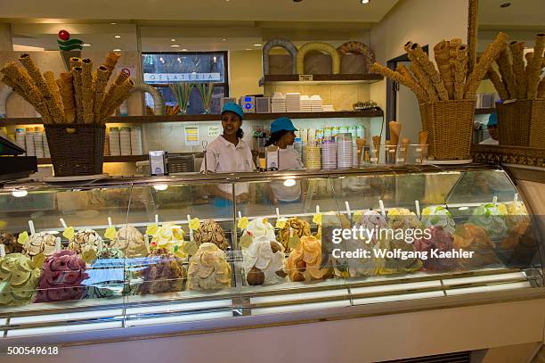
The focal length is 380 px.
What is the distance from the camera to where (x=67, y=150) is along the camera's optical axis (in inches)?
77.2

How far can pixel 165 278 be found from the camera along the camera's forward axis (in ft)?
5.77

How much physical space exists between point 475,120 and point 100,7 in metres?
4.22

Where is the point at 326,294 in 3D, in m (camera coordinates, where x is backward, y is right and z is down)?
(-1.77, 0.25, 0.53)

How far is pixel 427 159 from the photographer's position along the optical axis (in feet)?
7.50

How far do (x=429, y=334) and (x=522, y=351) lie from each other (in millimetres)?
547

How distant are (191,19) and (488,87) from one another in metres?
3.69

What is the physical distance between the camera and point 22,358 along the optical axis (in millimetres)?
1523

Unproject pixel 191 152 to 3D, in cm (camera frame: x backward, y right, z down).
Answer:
(-538, -115, -42)

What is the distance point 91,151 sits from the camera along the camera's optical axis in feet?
6.56

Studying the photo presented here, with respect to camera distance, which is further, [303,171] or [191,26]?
[191,26]

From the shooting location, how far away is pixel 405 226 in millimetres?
2008

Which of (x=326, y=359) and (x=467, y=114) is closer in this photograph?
(x=326, y=359)

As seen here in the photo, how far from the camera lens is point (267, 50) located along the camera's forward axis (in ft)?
17.2

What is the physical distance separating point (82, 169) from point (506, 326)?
2.28 m

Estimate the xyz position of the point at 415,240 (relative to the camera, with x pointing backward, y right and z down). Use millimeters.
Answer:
(-1965, 747, 307)

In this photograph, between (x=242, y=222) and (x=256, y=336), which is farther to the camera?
(x=242, y=222)

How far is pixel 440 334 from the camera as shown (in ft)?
5.85

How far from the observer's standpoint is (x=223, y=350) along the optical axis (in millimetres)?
1642

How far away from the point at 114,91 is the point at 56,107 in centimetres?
29

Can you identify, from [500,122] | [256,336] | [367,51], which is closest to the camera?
[256,336]

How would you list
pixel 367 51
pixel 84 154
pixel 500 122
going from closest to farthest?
pixel 84 154 < pixel 500 122 < pixel 367 51

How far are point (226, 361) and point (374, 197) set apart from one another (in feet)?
3.93
